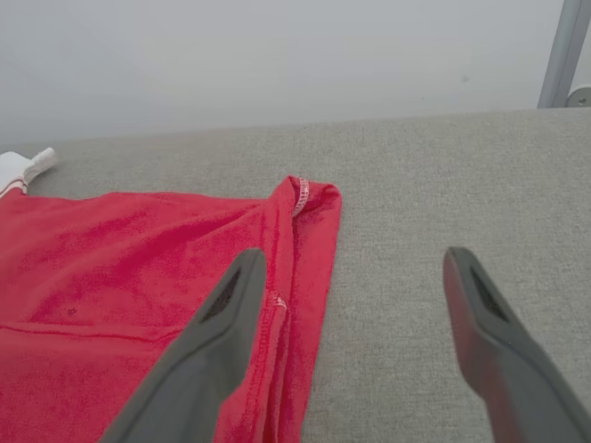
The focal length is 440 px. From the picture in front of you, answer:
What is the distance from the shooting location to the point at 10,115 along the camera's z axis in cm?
62.3

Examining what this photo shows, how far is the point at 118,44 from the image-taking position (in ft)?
1.78

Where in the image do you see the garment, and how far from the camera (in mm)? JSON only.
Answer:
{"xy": [41, 364], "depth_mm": 252}

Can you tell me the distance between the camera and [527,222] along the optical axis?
0.29 meters

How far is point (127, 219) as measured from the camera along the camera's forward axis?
325mm

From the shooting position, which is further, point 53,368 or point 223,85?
point 223,85

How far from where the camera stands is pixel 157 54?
1.795ft

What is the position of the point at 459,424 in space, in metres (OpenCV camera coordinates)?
(0.080, 0.099, 0.215)

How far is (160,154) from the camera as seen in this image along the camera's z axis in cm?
42.3

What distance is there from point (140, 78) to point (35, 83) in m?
0.14

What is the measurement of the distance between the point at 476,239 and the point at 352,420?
5.59 inches

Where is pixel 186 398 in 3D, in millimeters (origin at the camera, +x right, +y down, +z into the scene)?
(-17, 28, 75)

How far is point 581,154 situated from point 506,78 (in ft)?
0.79

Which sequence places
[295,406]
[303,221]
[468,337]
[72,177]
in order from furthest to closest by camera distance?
[72,177] → [303,221] → [295,406] → [468,337]

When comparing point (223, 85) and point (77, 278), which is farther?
point (223, 85)

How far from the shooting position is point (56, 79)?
1.902 feet

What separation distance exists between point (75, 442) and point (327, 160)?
0.829 feet

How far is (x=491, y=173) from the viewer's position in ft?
1.11
